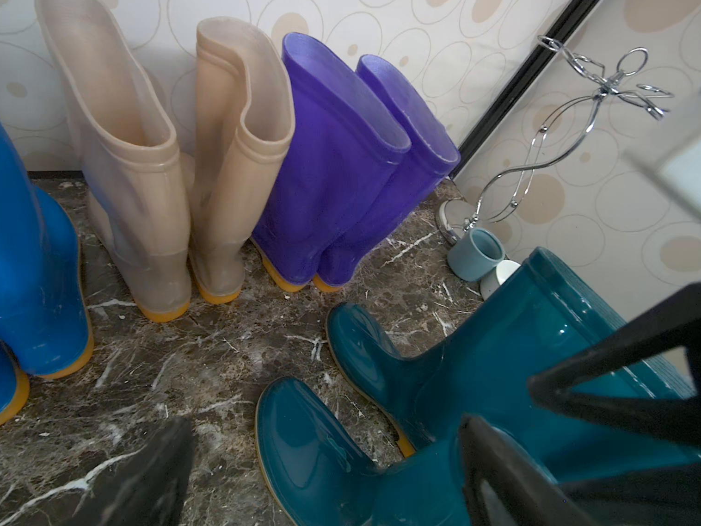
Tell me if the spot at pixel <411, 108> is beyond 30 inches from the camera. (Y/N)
N
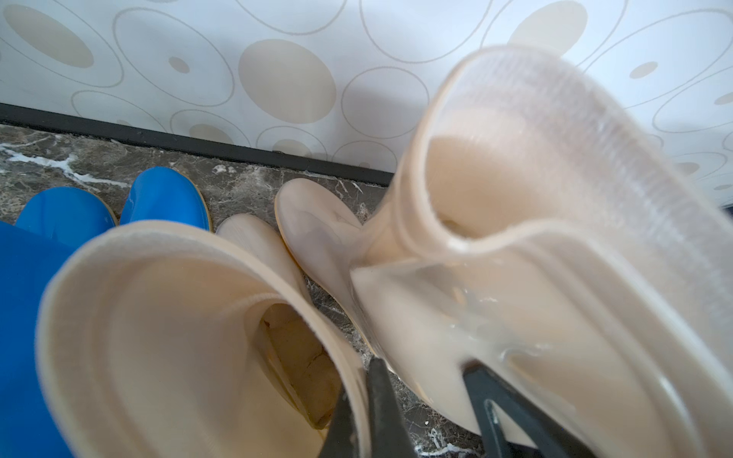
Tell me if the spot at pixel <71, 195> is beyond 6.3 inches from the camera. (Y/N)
Y
